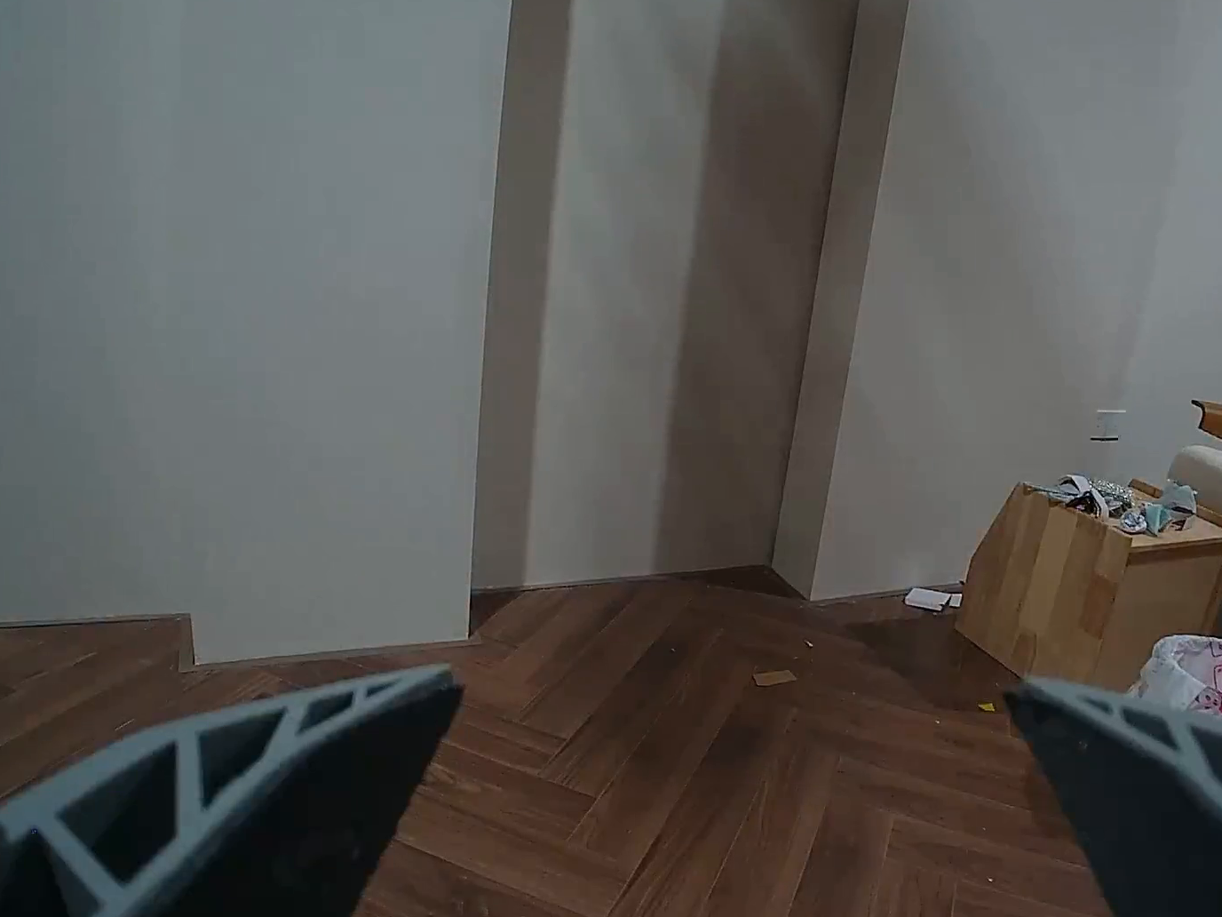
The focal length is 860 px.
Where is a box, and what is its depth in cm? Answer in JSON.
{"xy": [1068, 592], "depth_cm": 168.4}
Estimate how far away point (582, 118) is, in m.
1.66
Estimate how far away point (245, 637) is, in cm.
146.3
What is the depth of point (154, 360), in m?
1.43
